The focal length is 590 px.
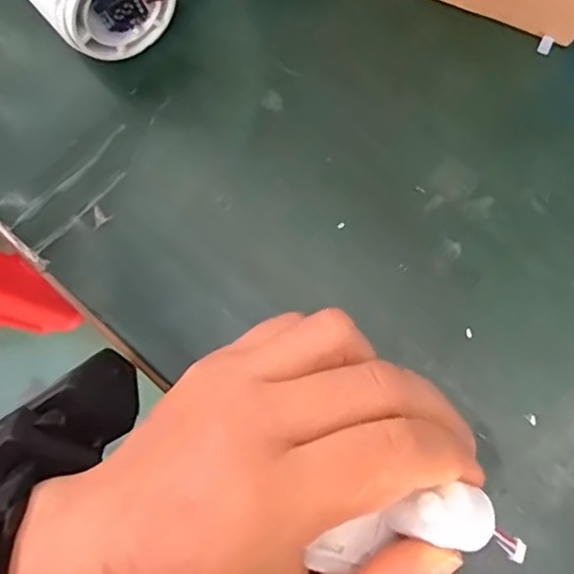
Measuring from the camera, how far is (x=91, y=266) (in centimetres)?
28.2

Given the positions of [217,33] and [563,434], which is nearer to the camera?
[563,434]

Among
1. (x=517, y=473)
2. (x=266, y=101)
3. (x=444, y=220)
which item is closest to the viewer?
(x=517, y=473)

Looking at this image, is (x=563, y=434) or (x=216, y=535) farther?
(x=563, y=434)

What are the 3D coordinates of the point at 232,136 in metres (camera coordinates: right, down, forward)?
(-0.026, -0.074, 0.289)

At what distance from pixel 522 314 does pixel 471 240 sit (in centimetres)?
3.8

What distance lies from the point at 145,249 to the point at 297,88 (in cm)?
10.7

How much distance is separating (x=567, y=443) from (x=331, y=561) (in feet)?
0.361

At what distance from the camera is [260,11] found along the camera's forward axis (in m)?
0.304

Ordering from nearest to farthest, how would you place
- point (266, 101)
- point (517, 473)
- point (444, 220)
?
1. point (517, 473)
2. point (444, 220)
3. point (266, 101)

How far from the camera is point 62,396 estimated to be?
9.75 inches

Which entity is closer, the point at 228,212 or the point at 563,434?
the point at 563,434

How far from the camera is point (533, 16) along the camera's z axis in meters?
0.266

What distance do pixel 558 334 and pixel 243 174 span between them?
0.521ft

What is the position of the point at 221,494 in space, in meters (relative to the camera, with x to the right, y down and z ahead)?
(-0.017, 0.056, 0.174)

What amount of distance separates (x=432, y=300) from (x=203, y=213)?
113 mm

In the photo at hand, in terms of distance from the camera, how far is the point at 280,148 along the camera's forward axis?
0.284m

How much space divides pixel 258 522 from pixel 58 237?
0.573 feet

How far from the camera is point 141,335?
27.2cm

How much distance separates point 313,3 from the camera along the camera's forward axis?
300mm

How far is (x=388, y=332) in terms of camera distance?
254 millimetres

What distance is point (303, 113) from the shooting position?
11.23 inches

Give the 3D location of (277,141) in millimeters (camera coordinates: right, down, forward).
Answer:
(-4, -71, 285)
